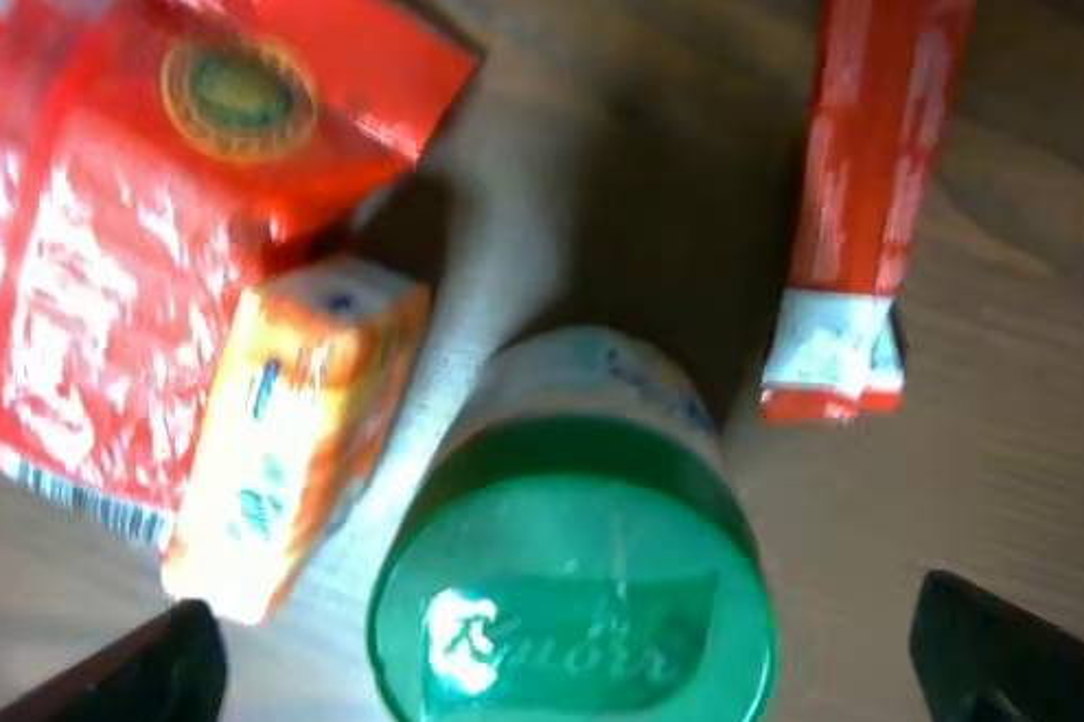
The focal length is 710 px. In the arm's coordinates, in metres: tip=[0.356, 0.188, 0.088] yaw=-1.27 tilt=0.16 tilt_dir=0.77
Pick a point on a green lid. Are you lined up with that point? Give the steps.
Green lid: at (572, 642)
Where the gripper would land: (551, 624)
Error right in the picture ≈ 0.003 m
Error up in the picture ≈ -0.003 m
Picture right, in the arm's axes = (cos(yaw), sin(yaw)) = (cos(-1.27), sin(-1.27)) = (0.296, -0.955)
Picture up, in the arm's axes = (-sin(yaw), cos(yaw)) = (0.955, 0.296)
Move = error right × picture right + error up × picture up = 0.003 × (0.296, -0.955) + (-0.003) × (0.955, 0.296) = (-0.002, -0.004) m
Goal = tip + move = (0.356, 0.188) + (-0.002, -0.004) = (0.354, 0.184) m
Length of the move = √((-0.002)² + (-0.004)²) = 0.004 m
Lined up (within 0.02 m)? 0.004 < 0.02, so yes
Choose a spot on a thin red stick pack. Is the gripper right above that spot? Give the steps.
Thin red stick pack: at (863, 195)
Where the gripper would land: (551, 624)
Error right in the picture ≈ 0.062 m
Error up in the picture ≈ 0.057 m
Picture right, in the arm's axes = (cos(yaw), sin(yaw)) = (cos(-1.27), sin(-1.27)) = (0.296, -0.955)
Picture up, in the arm's axes = (-sin(yaw), cos(yaw)) = (0.955, 0.296)
Move = error right × picture right + error up × picture up = 0.062 × (0.296, -0.955) + 0.057 × (0.955, 0.296) = (0.073, -0.042) m
Goal = tip + move = (0.356, 0.188) + (0.073, -0.042) = (0.429, 0.146) m
Length of the move = √(0.073² + (-0.042)²) = 0.084 m
Lined up (within 0.02 m)? 0.084 ≥ 0.02, so no
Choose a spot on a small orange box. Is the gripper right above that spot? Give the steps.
Small orange box: at (294, 436)
Where the gripper would land: (551, 624)
Error right in the picture ≈ -0.053 m
Error up in the picture ≈ 0.011 m
Picture right, in the arm's axes = (cos(yaw), sin(yaw)) = (cos(-1.27), sin(-1.27)) = (0.296, -0.955)
Picture up, in the arm's axes = (-sin(yaw), cos(yaw)) = (0.955, 0.296)
Move = error right × picture right + error up × picture up = -0.053 × (0.296, -0.955) + 0.011 × (0.955, 0.296) = (-0.005, 0.054) m
Goal = tip + move = (0.356, 0.188) + (-0.005, 0.054) = (0.351, 0.242) m
Length of the move = √((-0.005)² + 0.054²) = 0.054 m
Lined up (within 0.02 m)? 0.054 ≥ 0.02, so no
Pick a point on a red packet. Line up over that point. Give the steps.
Red packet: at (117, 239)
Where the gripper would land: (551, 624)
Error right in the picture ≈ -0.094 m
Error up in the picture ≈ 0.048 m
Picture right, in the arm's axes = (cos(yaw), sin(yaw)) = (cos(-1.27), sin(-1.27)) = (0.296, -0.955)
Picture up, in the arm's axes = (-sin(yaw), cos(yaw)) = (0.955, 0.296)
Move = error right × picture right + error up × picture up = -0.094 × (0.296, -0.955) + 0.048 × (0.955, 0.296) = (0.018, 0.104) m
Goal = tip + move = (0.356, 0.188) + (0.018, 0.104) = (0.374, 0.292) m
Length of the move = √(0.018² + 0.104²) = 0.106 m
Lined up before moving (within 0.02 m)? 0.106 ≥ 0.02, so no
